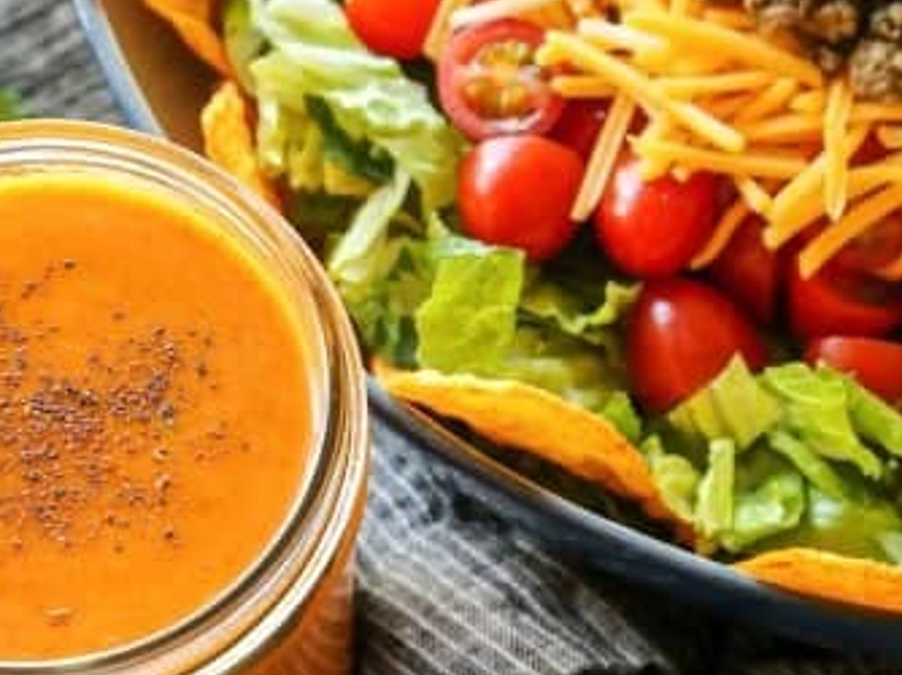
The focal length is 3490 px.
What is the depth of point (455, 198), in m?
0.49
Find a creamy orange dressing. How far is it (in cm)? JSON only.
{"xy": [52, 422], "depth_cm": 42.2}
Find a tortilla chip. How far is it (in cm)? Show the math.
Location: (536, 430)
Endpoints: (379, 363), (687, 530)
Apparent size = √((687 - 379)² + (530 - 363)²) = 350 px
Physical size ≈ 4.4 cm
Distance from the camera = focal length × physical size / apparent size = 3490 × 4.4 / 350 = 43.9 cm
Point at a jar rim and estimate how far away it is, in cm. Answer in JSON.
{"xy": [147, 654], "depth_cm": 39.9}
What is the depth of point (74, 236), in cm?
43.6
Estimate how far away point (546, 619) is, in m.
0.47
